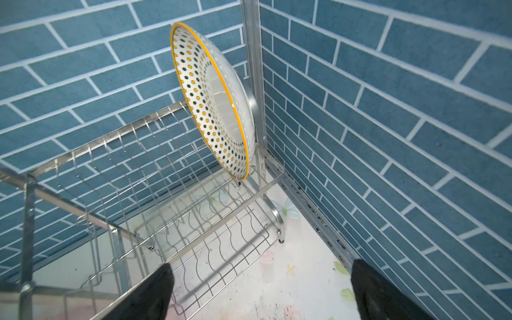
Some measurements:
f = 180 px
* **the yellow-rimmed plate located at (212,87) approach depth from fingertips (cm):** 25.3
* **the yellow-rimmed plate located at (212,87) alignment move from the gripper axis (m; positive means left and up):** (+0.078, +0.063)
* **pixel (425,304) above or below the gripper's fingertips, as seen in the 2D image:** below
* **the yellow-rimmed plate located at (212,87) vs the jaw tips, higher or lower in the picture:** higher
